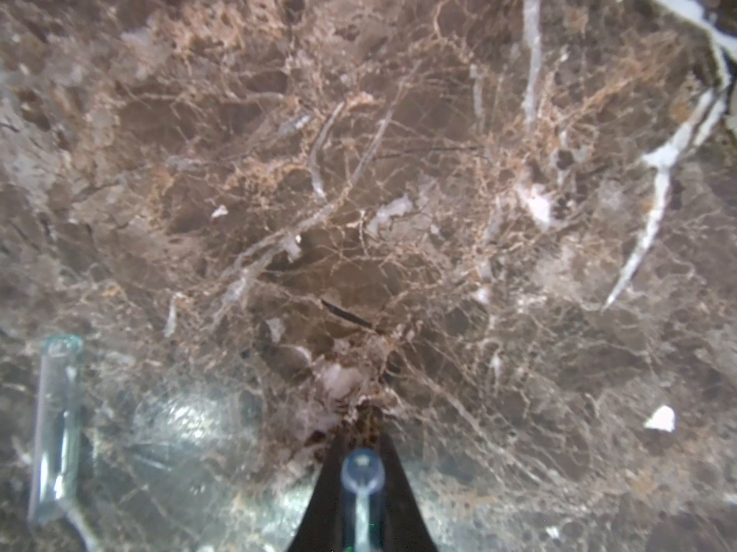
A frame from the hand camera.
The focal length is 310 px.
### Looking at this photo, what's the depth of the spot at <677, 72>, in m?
~0.100 meters

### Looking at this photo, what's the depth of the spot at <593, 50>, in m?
~0.097 meters

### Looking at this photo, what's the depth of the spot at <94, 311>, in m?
~0.088 meters

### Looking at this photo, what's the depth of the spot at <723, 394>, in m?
~0.111 meters

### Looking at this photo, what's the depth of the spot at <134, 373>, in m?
~0.091 meters

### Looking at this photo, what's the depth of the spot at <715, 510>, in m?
~0.114 meters

